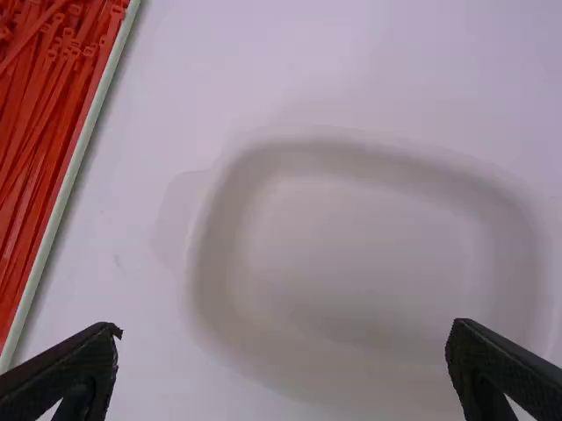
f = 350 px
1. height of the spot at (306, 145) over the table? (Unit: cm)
3.3 cm
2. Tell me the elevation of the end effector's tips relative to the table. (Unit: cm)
13.2 cm
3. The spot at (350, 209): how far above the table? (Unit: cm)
0.0 cm
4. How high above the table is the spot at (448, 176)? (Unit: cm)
2.7 cm
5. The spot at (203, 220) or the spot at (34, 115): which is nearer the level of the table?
the spot at (34, 115)
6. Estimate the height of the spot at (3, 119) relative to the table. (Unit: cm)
1.7 cm
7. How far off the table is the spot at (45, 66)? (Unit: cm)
1.8 cm
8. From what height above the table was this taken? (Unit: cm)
23.1 cm
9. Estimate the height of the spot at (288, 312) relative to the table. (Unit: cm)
0.0 cm
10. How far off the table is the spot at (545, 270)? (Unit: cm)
4.1 cm
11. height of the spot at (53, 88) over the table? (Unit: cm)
1.7 cm
